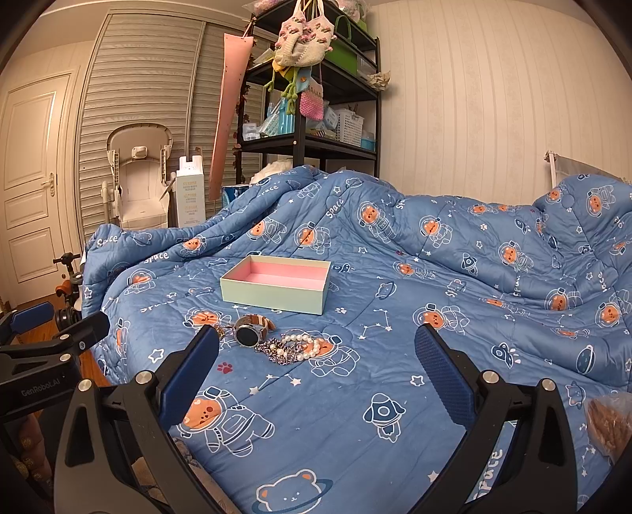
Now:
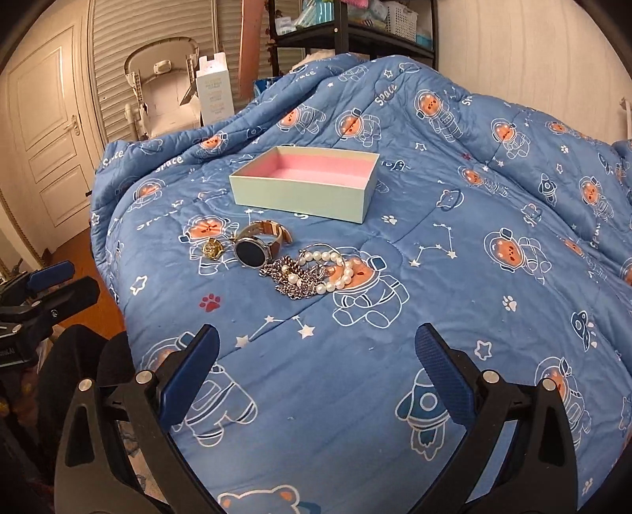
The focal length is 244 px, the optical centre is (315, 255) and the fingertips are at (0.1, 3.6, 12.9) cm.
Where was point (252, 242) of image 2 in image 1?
[249, 328]
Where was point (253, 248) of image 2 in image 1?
[250, 332]
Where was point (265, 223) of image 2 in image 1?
[253, 316]
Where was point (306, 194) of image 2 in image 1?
[279, 295]
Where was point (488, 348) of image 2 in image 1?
[420, 379]
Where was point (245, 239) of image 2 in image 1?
[243, 326]
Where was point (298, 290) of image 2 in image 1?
[285, 359]
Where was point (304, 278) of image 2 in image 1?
[288, 351]
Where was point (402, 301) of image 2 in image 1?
[355, 360]
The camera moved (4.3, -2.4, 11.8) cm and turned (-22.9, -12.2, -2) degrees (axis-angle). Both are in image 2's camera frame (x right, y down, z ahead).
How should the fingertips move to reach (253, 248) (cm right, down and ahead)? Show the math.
In image 1: (250, 332)
Lens distortion: too large to triangulate
Depth ≈ 24.8 cm
Right of the camera = (x - centre x) × depth / focal length = (253 - 315) × 24.8 / 244 = -6.3 cm
Down from the camera = (y - centre y) × depth / focal length = (248 - 255) × 24.8 / 244 = -0.7 cm
From the fingertips = (right, down, depth) - fingertips = (-6.3, -0.7, 24.8) - (0.1, 3.6, 12.9) = (-6.4, -4.3, 11.9) cm
Between the fingers? no
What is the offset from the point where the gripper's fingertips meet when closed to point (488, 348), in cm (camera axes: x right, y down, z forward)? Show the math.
In image 1: (420, 379)
Lens distortion: too large to triangulate
Depth ≈ 16.5 cm
Right of the camera ≈ 15.5 cm
Down from the camera ≈ 8.4 cm
From the fingertips = (right, down, depth) - fingertips = (15.5, 8.4, 16.5) - (0.1, 3.6, 12.9) = (15.4, 4.8, 3.6) cm
Between the fingers? no
